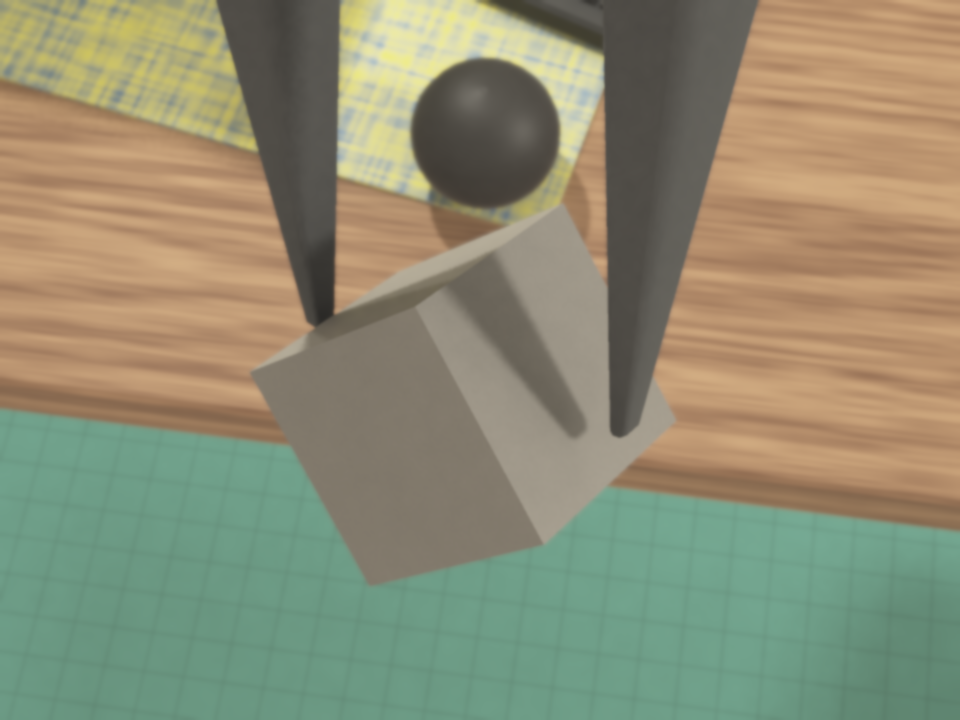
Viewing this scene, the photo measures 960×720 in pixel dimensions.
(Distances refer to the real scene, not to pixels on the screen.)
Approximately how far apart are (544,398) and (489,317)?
0.02 m

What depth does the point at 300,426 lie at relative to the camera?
0.36 meters

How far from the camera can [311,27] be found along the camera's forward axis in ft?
1.14

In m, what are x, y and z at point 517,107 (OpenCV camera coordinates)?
(0.014, -0.091, 0.660)

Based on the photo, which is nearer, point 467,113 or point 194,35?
point 467,113

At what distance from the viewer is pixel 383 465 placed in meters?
0.35

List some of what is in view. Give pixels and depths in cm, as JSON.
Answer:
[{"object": "cube", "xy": [461, 402], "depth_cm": 33.3}]

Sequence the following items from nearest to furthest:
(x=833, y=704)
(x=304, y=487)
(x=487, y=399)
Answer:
1. (x=487, y=399)
2. (x=833, y=704)
3. (x=304, y=487)

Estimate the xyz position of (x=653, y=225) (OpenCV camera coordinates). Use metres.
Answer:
(0.030, -0.023, 0.311)

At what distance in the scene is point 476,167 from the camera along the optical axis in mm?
662

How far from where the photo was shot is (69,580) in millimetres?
1446

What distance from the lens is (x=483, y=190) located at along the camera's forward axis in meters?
0.67

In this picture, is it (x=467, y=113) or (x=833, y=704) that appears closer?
(x=467, y=113)

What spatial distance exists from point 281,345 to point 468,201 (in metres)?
0.09

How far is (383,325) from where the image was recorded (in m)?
0.34

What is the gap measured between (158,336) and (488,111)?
0.494ft

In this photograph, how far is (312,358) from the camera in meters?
0.35

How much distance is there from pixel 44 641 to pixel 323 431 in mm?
1129
